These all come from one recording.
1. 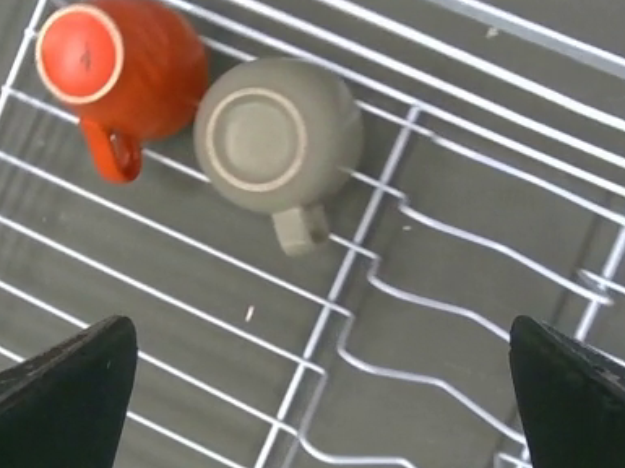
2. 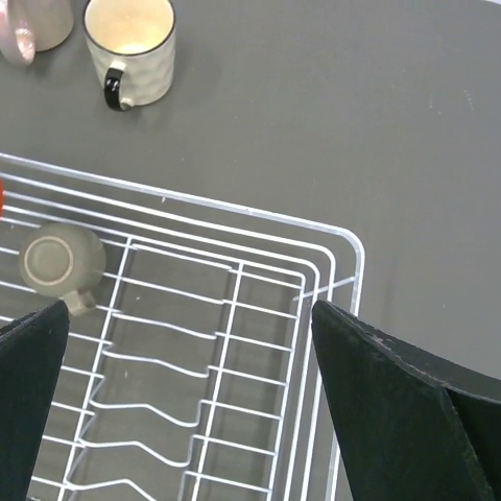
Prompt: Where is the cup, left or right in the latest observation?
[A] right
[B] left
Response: B

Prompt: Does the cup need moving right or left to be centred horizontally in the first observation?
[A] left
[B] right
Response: B

